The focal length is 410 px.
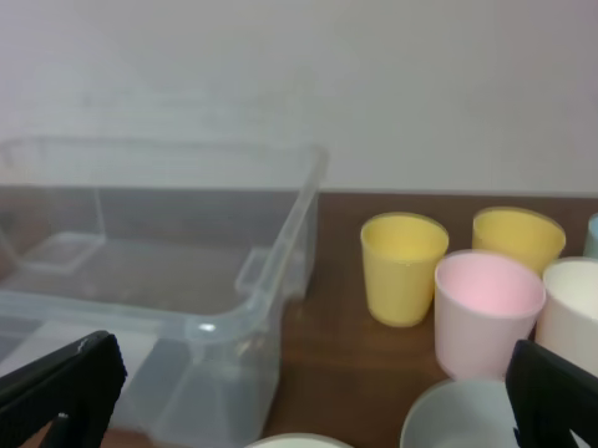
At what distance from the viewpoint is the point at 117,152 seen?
0.450 m

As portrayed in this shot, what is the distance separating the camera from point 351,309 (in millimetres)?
393

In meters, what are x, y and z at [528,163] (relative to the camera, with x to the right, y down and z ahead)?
(0.321, -0.084, 0.553)

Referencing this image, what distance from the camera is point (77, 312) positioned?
208mm

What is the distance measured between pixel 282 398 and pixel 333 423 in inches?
1.74

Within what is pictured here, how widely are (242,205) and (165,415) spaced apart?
0.779ft

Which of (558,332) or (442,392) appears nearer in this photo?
(442,392)

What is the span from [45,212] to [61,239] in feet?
0.141

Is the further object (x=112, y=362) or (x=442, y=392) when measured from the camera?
(x=442, y=392)

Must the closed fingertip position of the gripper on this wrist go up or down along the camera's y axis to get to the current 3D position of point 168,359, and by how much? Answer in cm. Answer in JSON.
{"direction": "down", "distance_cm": 3.7}

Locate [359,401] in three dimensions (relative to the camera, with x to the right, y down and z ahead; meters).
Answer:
(0.046, 0.134, 0.304)

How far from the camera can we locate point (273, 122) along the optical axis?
0.570 meters

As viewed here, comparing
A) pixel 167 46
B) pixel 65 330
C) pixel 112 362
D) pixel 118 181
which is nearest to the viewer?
pixel 112 362

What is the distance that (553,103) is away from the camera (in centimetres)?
51.0

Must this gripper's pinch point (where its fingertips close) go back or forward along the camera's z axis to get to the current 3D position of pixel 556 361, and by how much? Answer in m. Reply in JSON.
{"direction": "back", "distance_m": 0.018}

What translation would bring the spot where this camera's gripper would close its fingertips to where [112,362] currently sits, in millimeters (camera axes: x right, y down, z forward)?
(-46, -2, 1)

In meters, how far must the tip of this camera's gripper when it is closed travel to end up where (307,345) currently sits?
0.271

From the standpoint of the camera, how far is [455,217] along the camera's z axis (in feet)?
1.775

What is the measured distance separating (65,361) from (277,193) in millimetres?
355

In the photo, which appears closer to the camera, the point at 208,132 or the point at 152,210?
the point at 152,210

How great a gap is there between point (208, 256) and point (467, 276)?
0.285 meters

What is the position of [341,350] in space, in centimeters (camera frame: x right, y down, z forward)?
(3.7, 10.9, 34.9)

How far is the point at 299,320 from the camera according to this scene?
0.384m

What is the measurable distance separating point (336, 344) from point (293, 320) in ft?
0.166

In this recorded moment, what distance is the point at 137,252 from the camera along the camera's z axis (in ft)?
1.619

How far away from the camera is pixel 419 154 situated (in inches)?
22.39

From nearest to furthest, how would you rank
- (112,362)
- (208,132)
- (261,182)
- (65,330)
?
1. (112,362)
2. (65,330)
3. (261,182)
4. (208,132)
